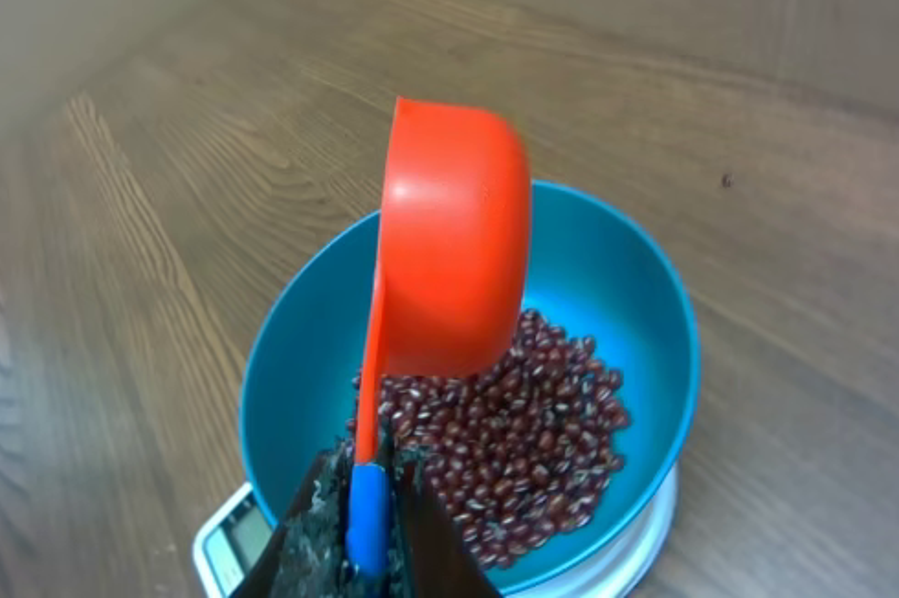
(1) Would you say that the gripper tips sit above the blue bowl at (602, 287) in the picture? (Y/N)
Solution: N.
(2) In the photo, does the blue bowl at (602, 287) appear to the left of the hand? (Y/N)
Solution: N
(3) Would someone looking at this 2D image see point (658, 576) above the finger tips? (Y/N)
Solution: N.
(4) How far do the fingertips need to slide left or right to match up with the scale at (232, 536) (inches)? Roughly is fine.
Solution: Best guess: 3 in left.
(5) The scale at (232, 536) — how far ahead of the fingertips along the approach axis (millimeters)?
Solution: The scale at (232, 536): 141 mm.
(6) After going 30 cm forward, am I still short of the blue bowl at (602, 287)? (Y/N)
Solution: N
